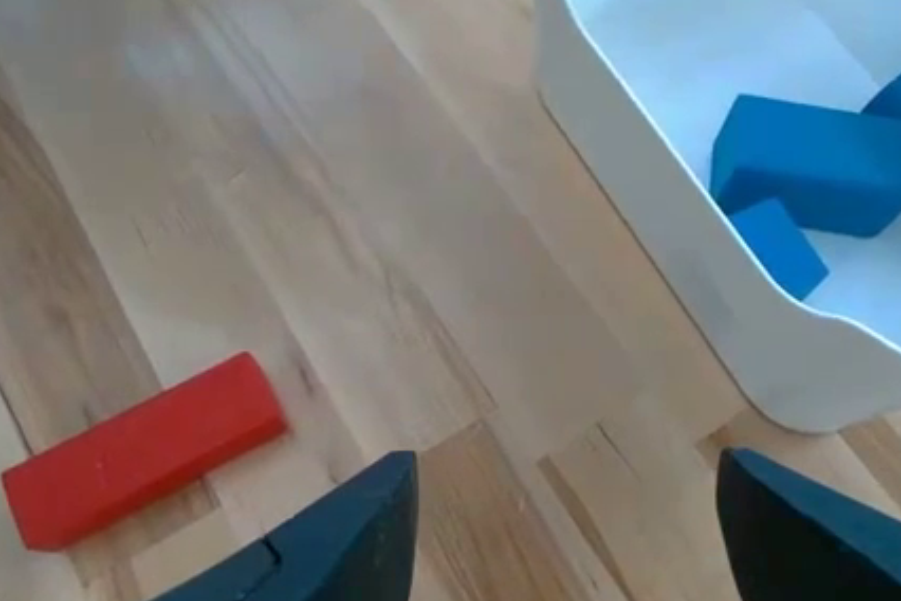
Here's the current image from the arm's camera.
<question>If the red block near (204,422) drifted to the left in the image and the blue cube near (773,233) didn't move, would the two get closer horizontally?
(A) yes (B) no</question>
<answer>(B)</answer>
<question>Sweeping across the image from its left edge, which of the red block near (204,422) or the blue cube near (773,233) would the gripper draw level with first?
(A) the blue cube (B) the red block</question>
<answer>(B)</answer>
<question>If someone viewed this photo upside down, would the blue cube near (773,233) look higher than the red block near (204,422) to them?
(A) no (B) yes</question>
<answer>(A)</answer>
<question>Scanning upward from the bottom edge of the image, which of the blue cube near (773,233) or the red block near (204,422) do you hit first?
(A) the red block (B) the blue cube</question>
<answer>(A)</answer>
